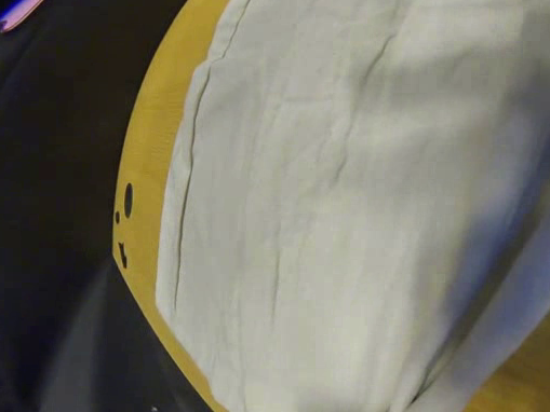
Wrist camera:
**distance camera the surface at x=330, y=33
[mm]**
174 mm.

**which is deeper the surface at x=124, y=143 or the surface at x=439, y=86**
The farther one is the surface at x=124, y=143.

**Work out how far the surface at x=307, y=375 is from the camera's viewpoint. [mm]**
Somewhere near 159 mm.

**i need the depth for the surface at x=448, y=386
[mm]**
Close to 95 mm.

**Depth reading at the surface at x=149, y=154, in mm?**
That's 450 mm.

